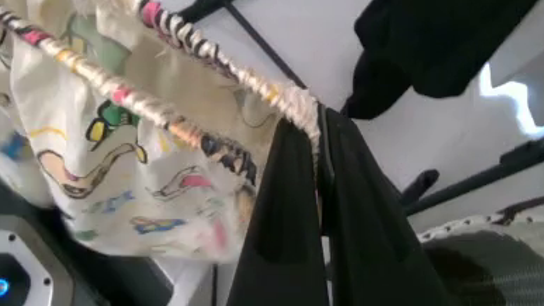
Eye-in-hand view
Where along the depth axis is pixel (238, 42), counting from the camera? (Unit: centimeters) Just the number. 119.3
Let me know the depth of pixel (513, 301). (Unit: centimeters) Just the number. 94.7
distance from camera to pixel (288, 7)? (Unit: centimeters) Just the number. 125.8
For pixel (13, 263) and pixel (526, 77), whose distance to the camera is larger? pixel (526, 77)
